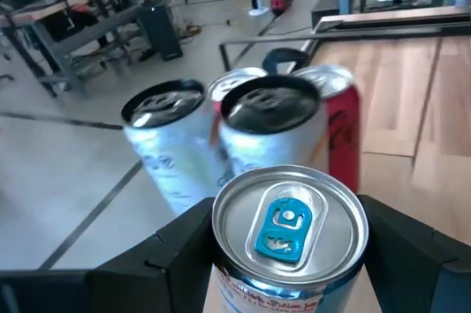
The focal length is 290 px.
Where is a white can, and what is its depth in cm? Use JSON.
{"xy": [166, 114], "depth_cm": 16.4}
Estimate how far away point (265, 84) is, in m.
0.164
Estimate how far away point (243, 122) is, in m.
0.143
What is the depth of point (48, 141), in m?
2.480
